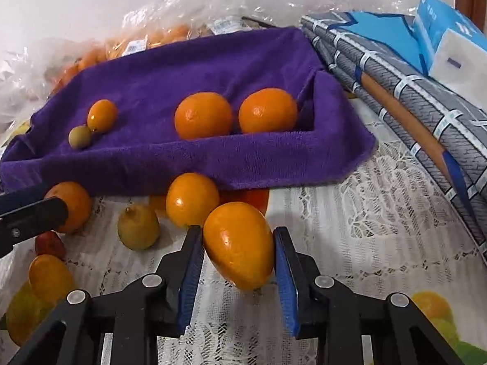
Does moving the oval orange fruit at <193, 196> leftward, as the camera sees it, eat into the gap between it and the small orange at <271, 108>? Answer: No
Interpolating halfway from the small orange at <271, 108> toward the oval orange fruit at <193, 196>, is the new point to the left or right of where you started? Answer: Left
